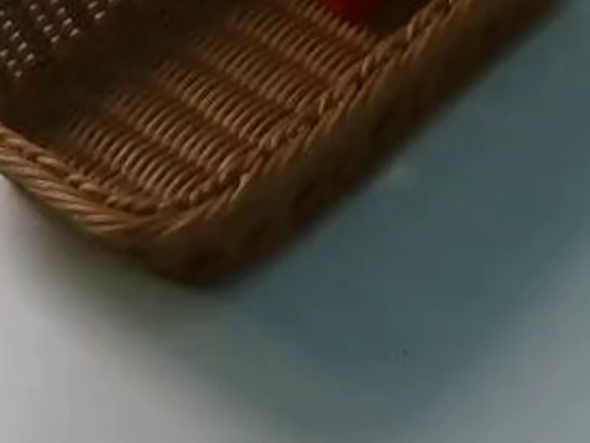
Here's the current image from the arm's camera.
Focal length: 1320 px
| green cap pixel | Not in frame |
| basket position in the image | (57, 174) |
